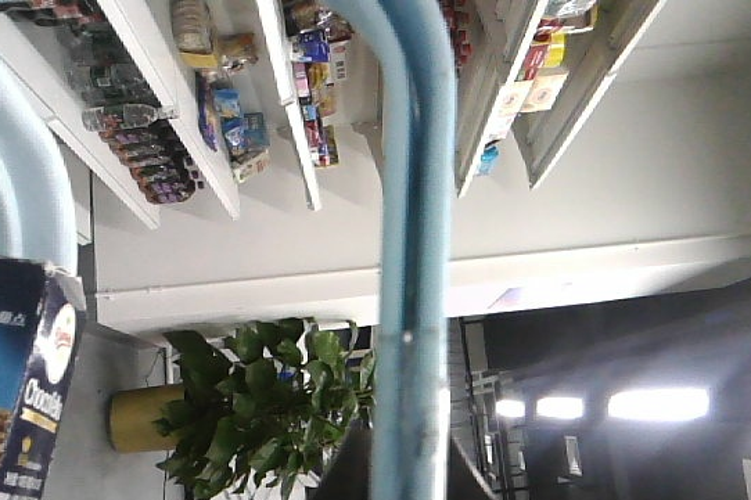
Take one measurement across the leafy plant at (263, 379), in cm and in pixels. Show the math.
Real span ≈ 66.5 cm
Edge pixels: (262, 480), (265, 323)
Span in the image = sqrt((265 - 262)^2 + (480 - 323)^2) = 157 px
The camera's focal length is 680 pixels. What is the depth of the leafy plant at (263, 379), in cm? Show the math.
Distance from the camera = focal length * real span / span in the image = 680 * 66.5 / 157 = 288.0 cm
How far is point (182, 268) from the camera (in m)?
2.689
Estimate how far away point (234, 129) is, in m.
2.383
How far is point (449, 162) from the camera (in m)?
0.091
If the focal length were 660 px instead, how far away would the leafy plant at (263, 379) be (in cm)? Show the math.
Distance from the camera = focal length * real span / span in the image = 660 * 66.5 / 157 = 279.6 cm
